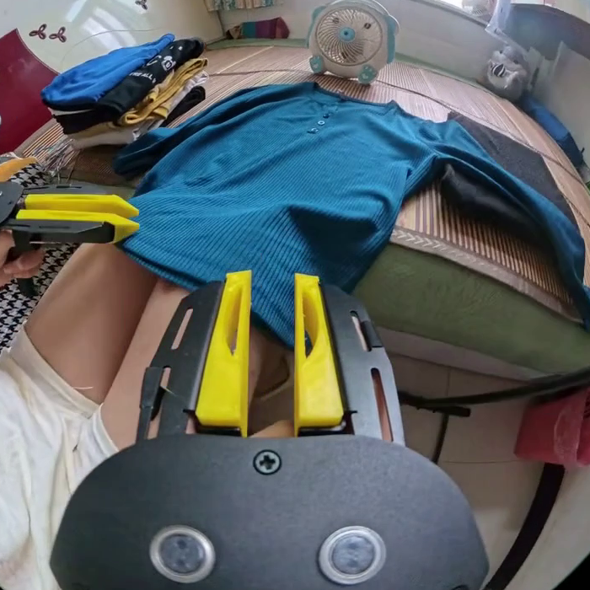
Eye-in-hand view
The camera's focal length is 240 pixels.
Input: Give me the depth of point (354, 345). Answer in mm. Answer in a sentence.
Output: Its depth is about 82 millimeters.
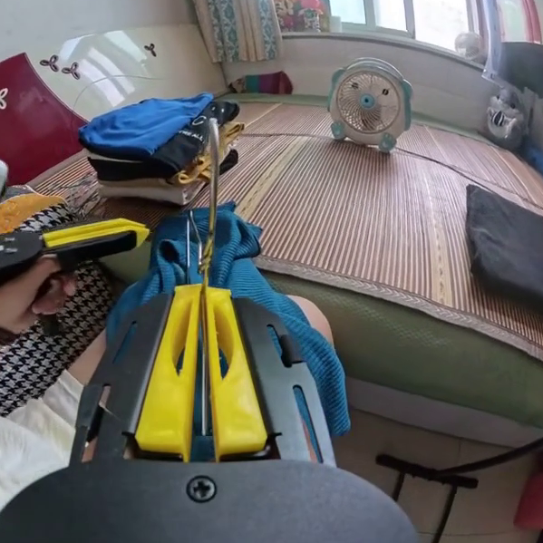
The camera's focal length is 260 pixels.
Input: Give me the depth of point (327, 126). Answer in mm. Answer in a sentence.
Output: Its depth is about 963 millimeters.
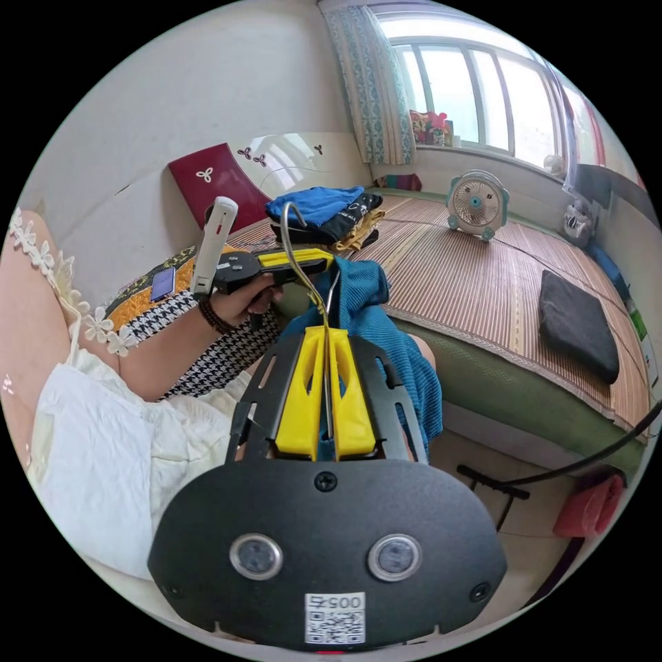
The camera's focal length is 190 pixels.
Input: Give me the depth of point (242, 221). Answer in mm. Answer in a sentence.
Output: Its depth is about 834 millimeters.
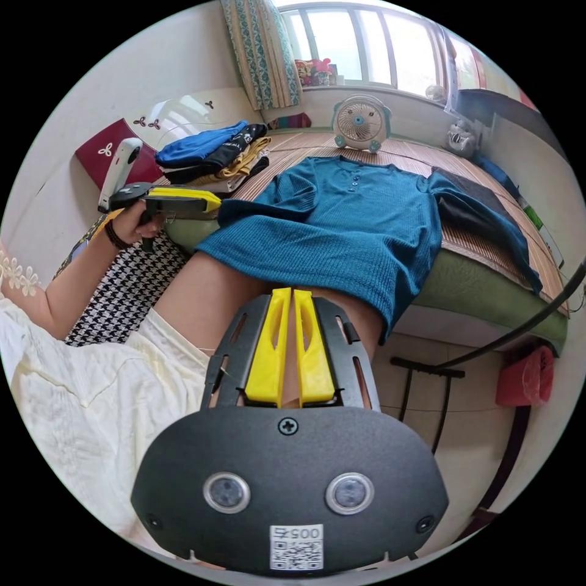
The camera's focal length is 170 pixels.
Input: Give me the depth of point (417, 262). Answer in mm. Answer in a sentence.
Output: Its depth is about 268 millimeters.
